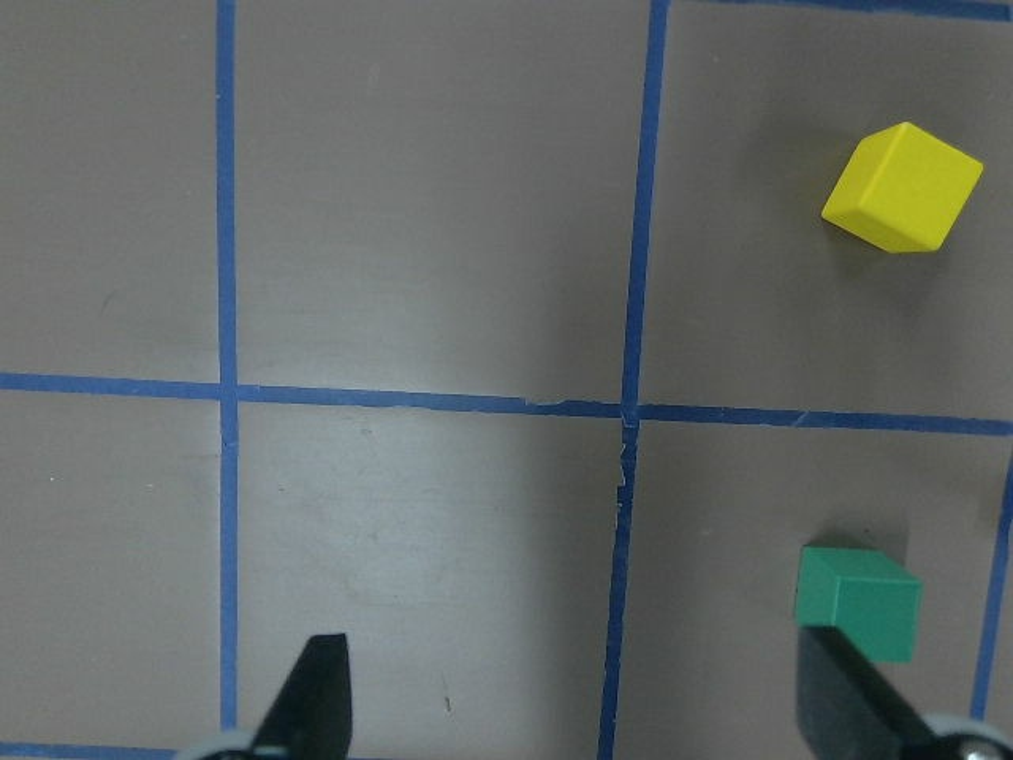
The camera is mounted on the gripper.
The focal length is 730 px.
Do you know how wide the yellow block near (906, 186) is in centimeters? 6.4 centimeters
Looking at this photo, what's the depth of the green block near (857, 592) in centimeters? 41.1 centimeters
